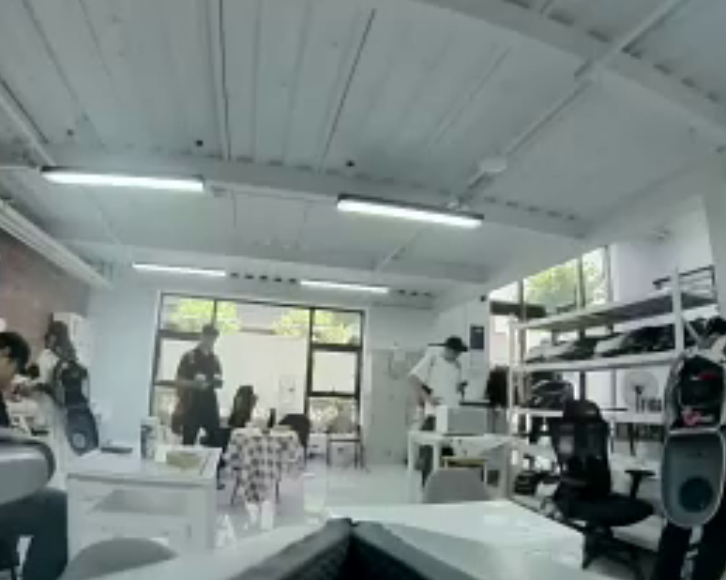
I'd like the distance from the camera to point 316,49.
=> I'd estimate 216.6 centimeters.
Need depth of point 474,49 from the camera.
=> Close to 209.2 centimeters.
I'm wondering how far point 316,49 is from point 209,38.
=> Roughly 58.0 centimeters.
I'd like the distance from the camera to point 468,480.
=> About 198.8 centimeters.
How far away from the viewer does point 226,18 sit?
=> About 192.9 centimeters.
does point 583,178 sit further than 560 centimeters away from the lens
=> No.
